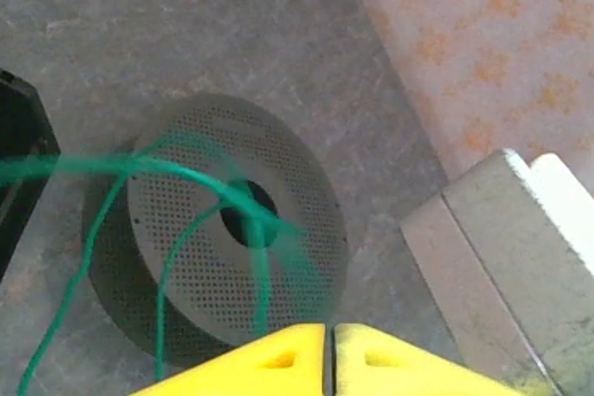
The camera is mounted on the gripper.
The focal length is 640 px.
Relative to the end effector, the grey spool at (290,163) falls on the left.
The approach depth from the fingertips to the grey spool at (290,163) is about 39.0 cm.
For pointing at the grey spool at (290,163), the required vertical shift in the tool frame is down.
